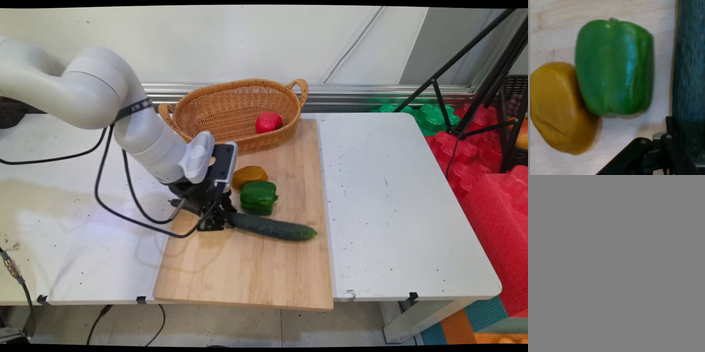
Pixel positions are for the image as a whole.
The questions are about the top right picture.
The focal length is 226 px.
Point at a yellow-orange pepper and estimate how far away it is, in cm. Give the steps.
Location: (558, 109)
Endpoints: (539, 67), (583, 152)
Size in pixels = √((583 − 539)² + (152 − 67)²) = 96 px
True size ≈ 8.2 cm
Distance = focal length × true size ÷ size in pixels = 226 × 8.2 ÷ 96 = 19.3 cm
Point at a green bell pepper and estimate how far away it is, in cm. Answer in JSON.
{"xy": [616, 67], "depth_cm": 16.7}
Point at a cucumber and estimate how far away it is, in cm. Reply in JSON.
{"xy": [695, 82], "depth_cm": 16.9}
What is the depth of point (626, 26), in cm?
16.5
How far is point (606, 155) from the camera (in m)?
0.241
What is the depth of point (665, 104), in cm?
23.3
